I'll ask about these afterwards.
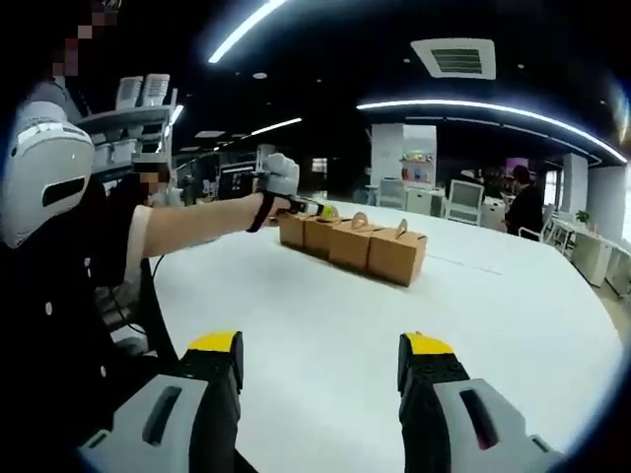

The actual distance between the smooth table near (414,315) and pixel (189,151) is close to 6.28 meters.
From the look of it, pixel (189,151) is 4.59 meters from the camera.
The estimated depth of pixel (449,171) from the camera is 4.04 meters.
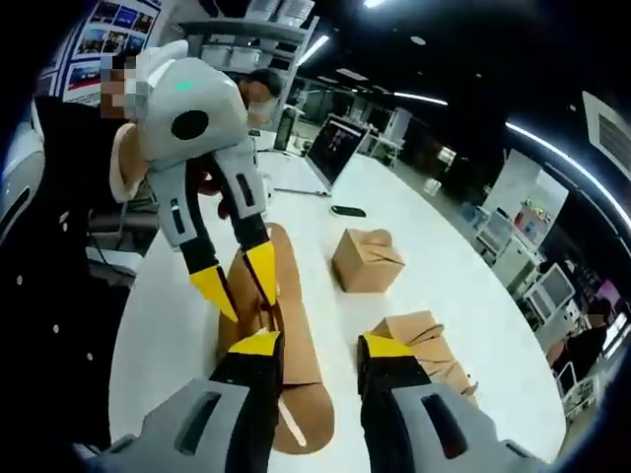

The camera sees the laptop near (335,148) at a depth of 0.70 meters.
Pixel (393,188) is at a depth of 1.07 meters.
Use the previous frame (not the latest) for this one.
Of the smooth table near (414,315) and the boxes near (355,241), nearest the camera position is the smooth table.
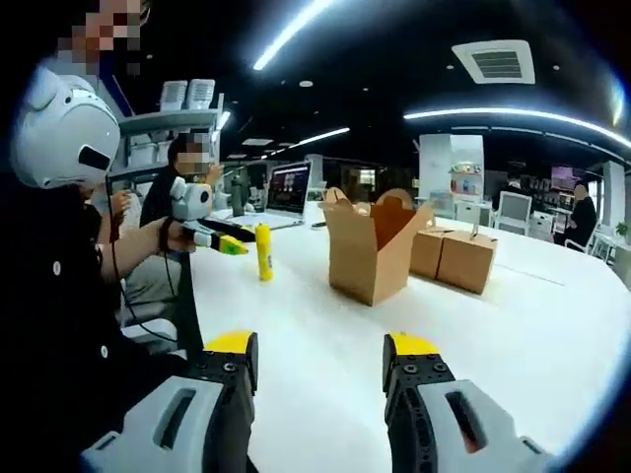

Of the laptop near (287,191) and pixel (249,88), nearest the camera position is the laptop near (287,191).
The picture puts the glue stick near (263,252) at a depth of 0.35 meters.
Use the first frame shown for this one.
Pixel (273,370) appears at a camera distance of 0.20 meters.
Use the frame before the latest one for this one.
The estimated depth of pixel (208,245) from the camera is 0.13 meters.
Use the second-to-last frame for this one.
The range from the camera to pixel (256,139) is 1.08 meters.
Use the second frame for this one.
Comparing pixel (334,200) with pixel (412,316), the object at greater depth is pixel (334,200).
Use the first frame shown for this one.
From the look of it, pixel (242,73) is 2.23 meters from the camera.
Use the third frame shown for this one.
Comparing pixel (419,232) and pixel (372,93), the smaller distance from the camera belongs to pixel (419,232).
